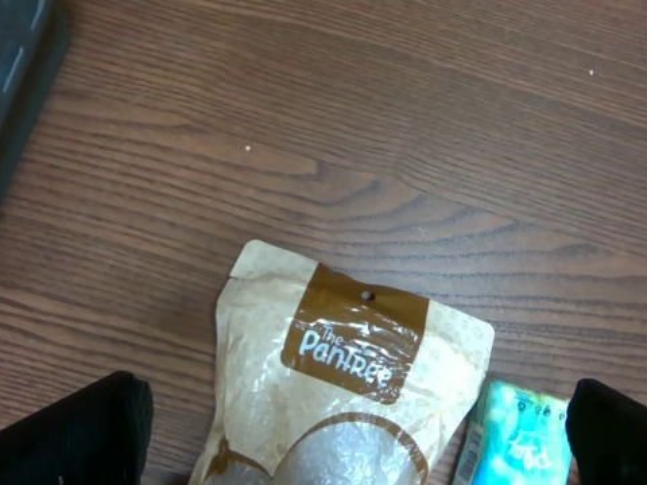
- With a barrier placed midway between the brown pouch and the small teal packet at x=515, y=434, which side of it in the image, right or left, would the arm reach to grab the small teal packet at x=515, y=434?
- right
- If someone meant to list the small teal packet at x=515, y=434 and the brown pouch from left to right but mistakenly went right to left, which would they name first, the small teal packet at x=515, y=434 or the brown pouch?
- the small teal packet
